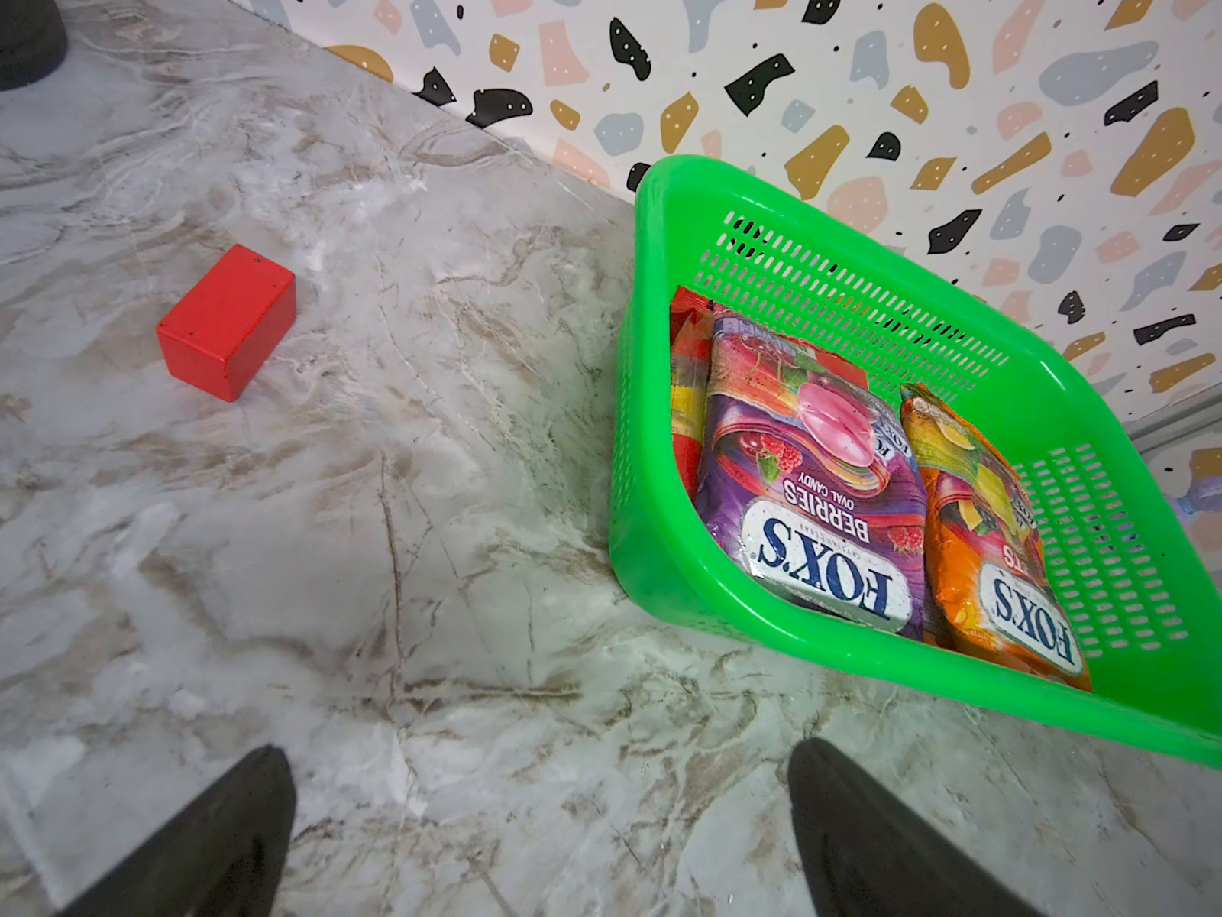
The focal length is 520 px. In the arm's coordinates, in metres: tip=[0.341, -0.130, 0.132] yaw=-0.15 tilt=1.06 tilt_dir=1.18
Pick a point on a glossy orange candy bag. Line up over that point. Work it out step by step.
Glossy orange candy bag: pixel (994, 597)
Going straight down, the gripper lands at: (414, 792)
Offset right in the image ≈ 0.250 m
Offset up in the image ≈ 0.075 m
Image right, in the arm's axes = (cos(yaw), sin(yaw)) = (cos(-0.15), sin(-0.15)) = (0.989, -0.149)
Image up, in the arm's axes = (-sin(yaw), cos(yaw)) = (0.149, 0.989)
Move = offset right × image right + offset up × image up = 0.250 × (0.989, -0.149) + 0.075 × (0.149, 0.989) = (0.258, 0.037) m
Target = tip + move = (0.341, -0.130) + (0.258, 0.037) = (0.599, -0.093) m
Length of the move = √(0.258² + 0.037²) = 0.261 m
Lined up before moving (within 0.02 m)? 0.261 ≥ 0.02, so no
